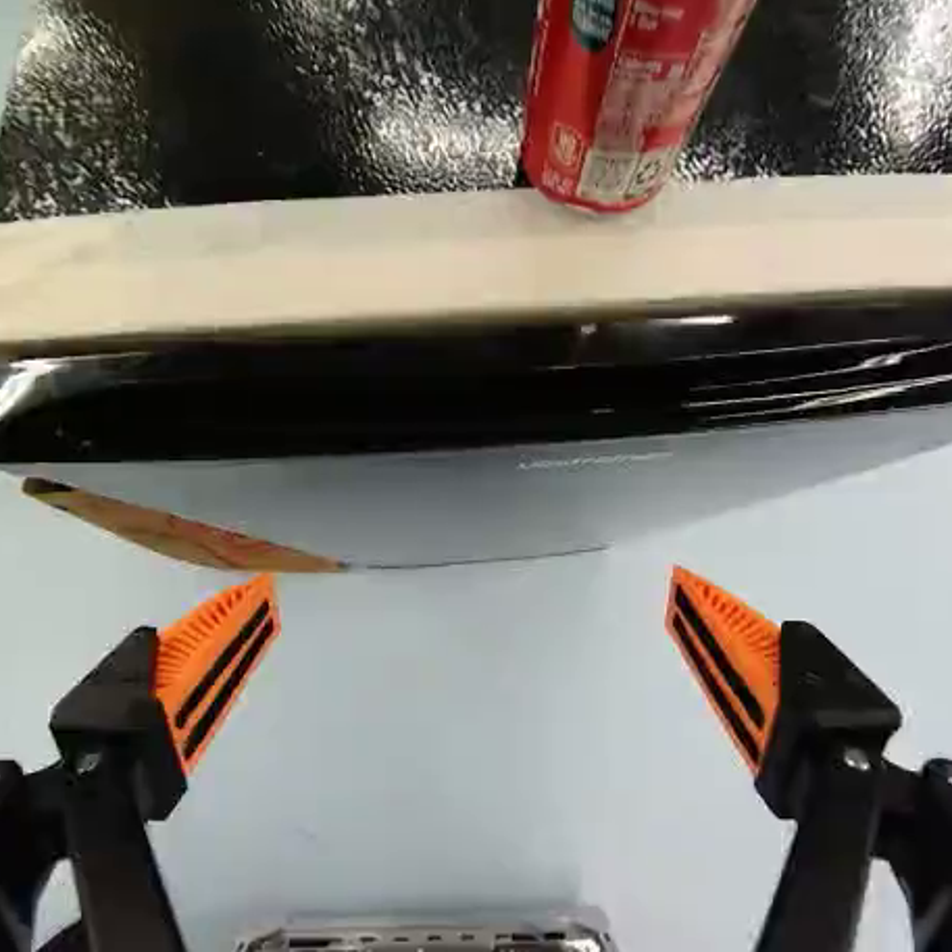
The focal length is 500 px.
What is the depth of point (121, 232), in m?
0.18
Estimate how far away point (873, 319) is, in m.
0.19
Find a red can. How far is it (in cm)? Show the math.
Pixel: (640, 76)
Endpoints: (531, 64), (713, 85)
Apparent size = √((713 - 531)² + (85 - 64)²) = 183 px
Real size ≈ 5.4 cm
Distance from the camera = focal length × real size / apparent size = 500 × 5.4 / 183 = 14.8 cm
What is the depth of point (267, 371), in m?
0.17
